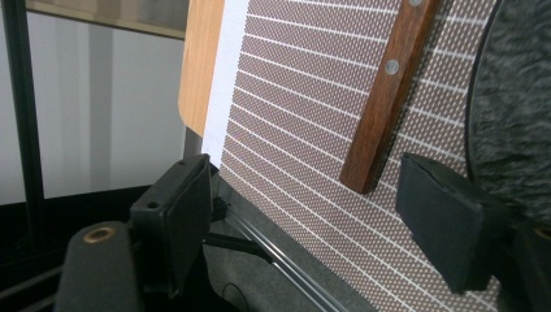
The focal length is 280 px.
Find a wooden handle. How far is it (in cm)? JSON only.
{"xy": [389, 91], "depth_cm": 12.3}
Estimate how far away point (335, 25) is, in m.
0.15
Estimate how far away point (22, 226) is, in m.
0.87
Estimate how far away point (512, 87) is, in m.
0.09
